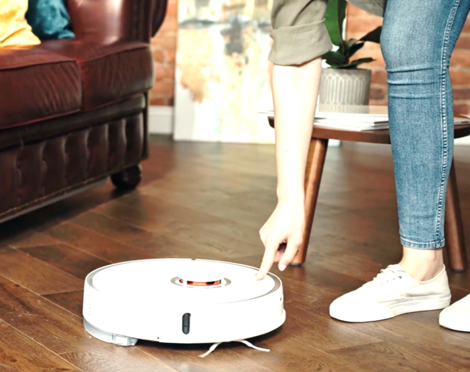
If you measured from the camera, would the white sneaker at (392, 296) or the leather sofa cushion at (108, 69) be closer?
The white sneaker
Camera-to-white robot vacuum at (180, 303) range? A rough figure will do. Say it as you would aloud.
Six feet
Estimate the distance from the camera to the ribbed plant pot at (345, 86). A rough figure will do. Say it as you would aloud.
Nine feet
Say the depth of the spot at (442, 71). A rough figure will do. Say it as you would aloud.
Seven feet
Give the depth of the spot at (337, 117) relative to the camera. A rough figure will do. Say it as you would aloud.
Eight feet
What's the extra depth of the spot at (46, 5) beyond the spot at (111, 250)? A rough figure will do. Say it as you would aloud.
Two feet
